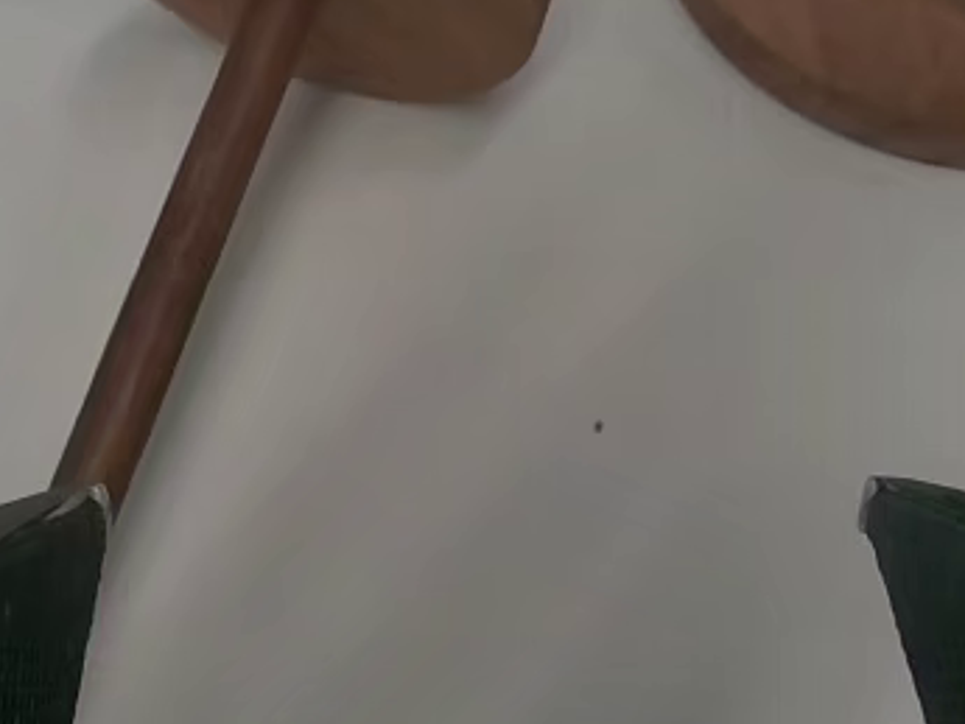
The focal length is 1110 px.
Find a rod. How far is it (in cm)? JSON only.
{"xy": [186, 247], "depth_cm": 18.3}
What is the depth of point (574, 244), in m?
0.218
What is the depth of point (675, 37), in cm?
23.4
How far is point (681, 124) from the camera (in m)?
0.226
